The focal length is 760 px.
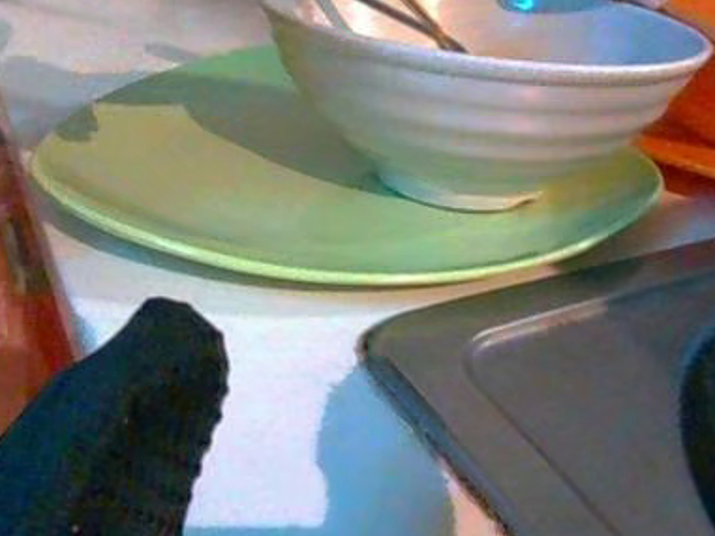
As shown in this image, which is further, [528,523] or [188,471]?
[528,523]

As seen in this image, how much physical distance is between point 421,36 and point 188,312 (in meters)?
0.243

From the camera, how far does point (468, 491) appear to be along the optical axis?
16.9 centimetres

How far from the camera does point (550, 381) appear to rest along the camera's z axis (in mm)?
197

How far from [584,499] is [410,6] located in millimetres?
220

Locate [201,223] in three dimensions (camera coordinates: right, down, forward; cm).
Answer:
(-5.1, -1.5, 25.1)

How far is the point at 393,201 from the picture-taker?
272 millimetres

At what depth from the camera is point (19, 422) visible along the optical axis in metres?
0.073

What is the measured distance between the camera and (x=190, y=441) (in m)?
0.088

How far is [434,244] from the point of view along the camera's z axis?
24.5cm

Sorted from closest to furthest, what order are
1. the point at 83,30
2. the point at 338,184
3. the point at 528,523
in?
1. the point at 528,523
2. the point at 338,184
3. the point at 83,30

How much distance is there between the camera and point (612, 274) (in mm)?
241

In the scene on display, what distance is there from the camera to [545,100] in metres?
0.206

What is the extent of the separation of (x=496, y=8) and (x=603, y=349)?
0.570 feet

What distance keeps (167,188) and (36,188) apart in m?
0.046

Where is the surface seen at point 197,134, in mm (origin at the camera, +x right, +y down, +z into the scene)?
(-66, -55, 315)

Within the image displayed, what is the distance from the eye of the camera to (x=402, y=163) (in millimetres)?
250

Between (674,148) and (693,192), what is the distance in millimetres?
33

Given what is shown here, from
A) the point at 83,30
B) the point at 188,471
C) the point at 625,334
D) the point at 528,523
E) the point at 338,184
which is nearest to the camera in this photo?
the point at 188,471

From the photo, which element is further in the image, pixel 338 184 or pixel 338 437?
pixel 338 184

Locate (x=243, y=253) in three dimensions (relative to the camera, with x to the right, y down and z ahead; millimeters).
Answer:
(-34, -4, 225)

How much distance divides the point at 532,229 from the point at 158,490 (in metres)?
0.203
